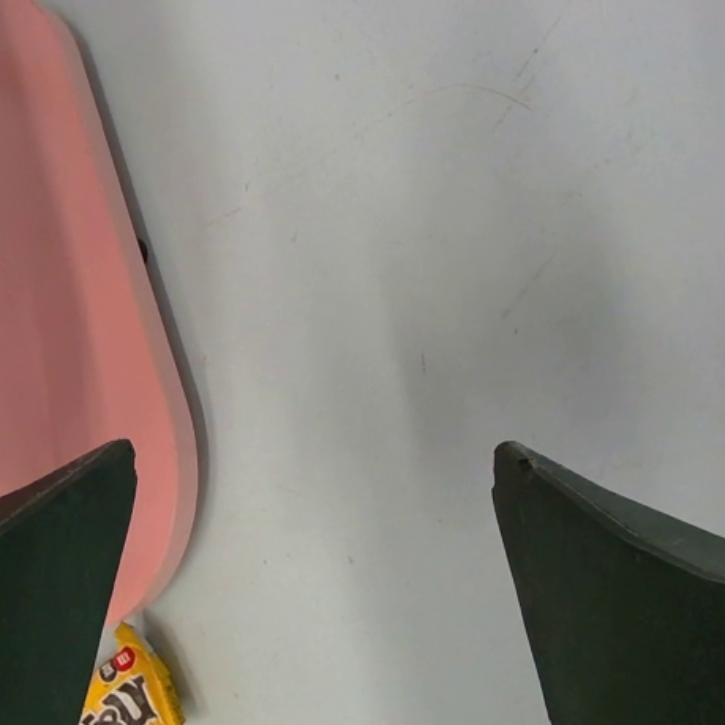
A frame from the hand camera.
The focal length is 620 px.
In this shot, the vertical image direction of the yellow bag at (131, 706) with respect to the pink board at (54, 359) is down.
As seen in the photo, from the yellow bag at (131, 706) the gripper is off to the right.
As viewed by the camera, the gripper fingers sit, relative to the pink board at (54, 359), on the right.
